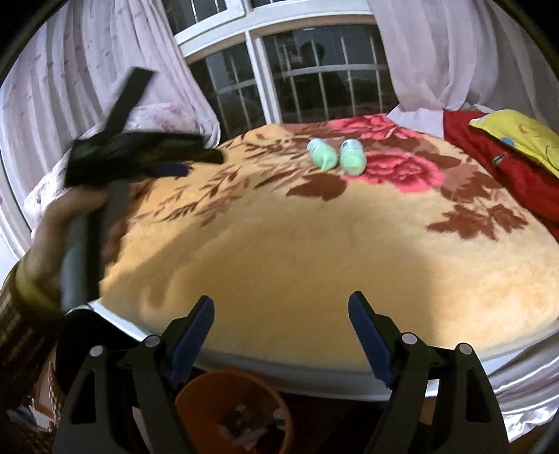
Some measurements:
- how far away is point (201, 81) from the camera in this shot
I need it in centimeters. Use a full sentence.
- Point (201, 81) lies at roughly 68.4 centimeters from the camera.
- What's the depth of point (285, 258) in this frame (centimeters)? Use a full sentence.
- Relative to the camera, point (285, 258) sits at a depth of 20.4 centimeters.
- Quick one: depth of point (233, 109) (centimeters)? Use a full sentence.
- From where the picture was taken, point (233, 109) is about 76.9 centimeters away.
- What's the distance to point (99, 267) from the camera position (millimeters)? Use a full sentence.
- The camera sees point (99, 267) at a depth of 127 millimeters.
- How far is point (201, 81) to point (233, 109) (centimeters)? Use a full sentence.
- The distance from point (201, 81) to point (233, 109) is 21.0 centimeters.
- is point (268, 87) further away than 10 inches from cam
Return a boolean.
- True
